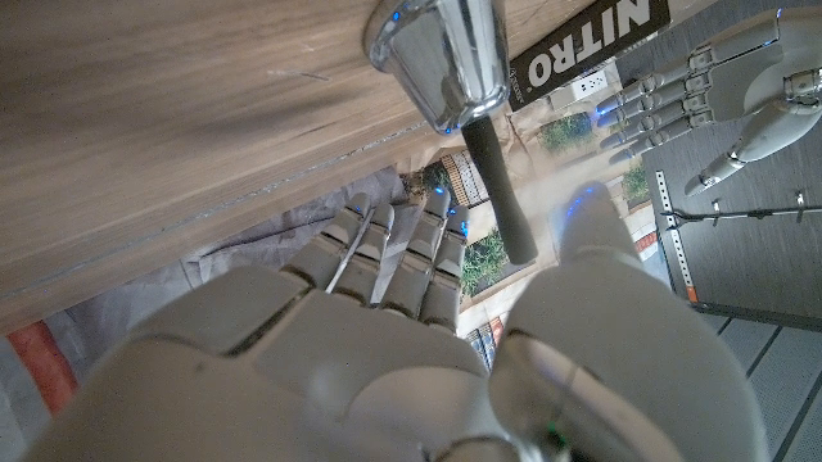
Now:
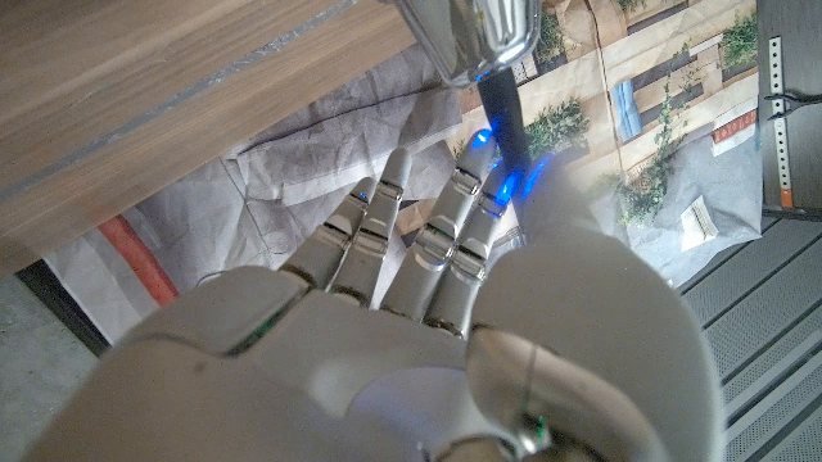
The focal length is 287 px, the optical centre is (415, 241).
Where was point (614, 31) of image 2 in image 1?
[546, 169]
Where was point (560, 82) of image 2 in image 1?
hidden
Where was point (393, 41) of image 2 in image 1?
[368, 169]
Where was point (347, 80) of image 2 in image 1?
[323, 194]
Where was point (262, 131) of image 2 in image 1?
[232, 236]
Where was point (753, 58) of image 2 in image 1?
[646, 193]
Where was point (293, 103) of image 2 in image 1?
[269, 215]
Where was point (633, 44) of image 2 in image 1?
[561, 179]
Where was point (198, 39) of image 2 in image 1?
[200, 196]
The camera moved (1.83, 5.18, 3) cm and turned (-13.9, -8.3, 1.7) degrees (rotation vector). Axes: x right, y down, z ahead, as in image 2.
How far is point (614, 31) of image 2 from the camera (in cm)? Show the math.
Match in image 1: (546, 169)
Lens distortion: small, but non-square pixels can throw off triangulation
Depth ≈ 60.9 cm
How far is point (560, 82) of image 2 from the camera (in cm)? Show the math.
Match in image 1: hidden, so can't triangulate
Depth ≈ 60.5 cm
